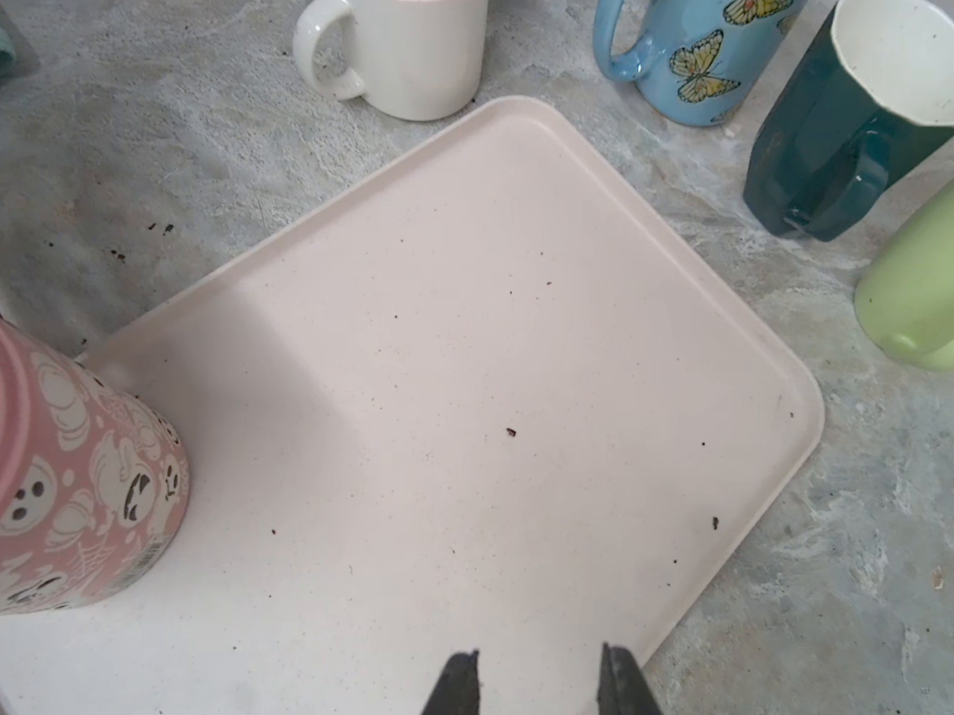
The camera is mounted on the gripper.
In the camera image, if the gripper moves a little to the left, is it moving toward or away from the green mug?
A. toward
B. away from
B
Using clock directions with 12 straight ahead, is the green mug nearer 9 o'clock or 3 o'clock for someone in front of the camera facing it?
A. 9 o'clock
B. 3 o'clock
A
